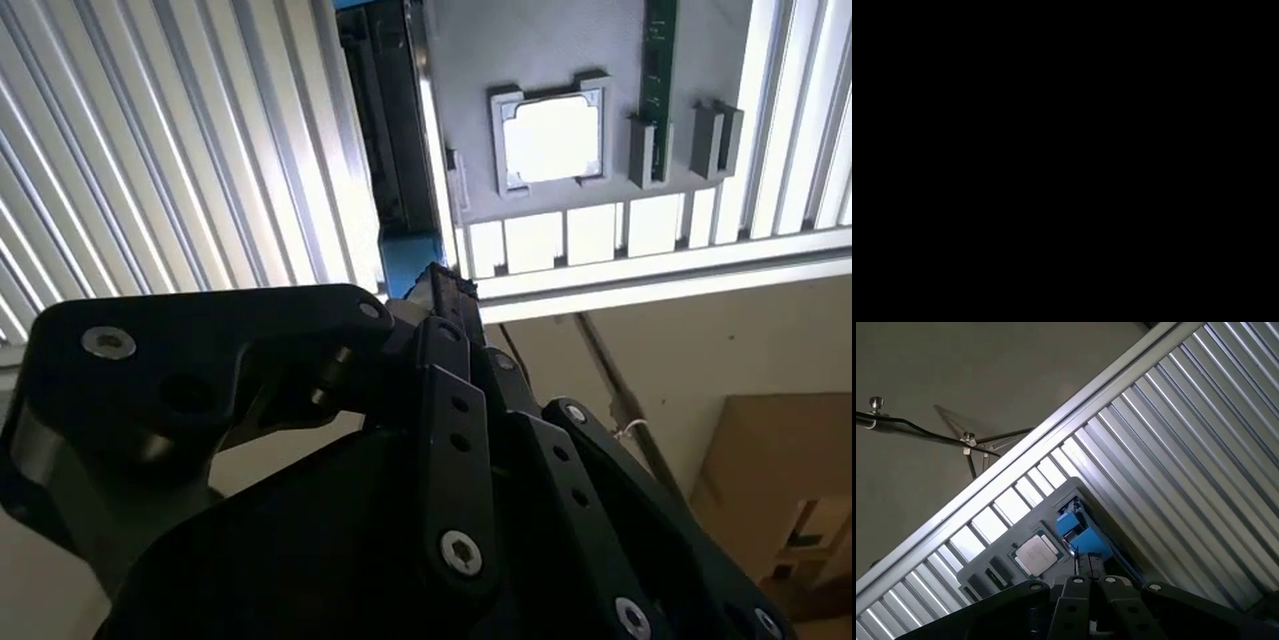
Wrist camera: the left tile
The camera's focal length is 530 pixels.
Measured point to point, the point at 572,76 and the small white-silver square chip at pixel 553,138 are 3.3 cm apart.
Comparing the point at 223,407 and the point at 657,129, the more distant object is the point at 657,129.
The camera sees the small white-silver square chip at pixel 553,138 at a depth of 29.5 cm.
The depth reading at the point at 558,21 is 26.9 cm.
